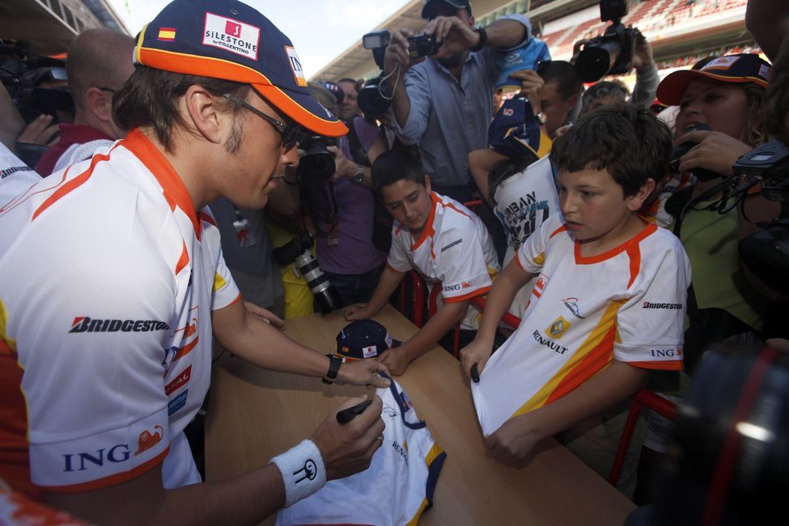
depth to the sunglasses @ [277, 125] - 67.9 cm
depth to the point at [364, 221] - 151.6 cm
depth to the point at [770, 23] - 94.6 cm
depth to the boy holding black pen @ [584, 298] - 81.7 cm
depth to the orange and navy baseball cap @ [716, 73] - 99.0 cm
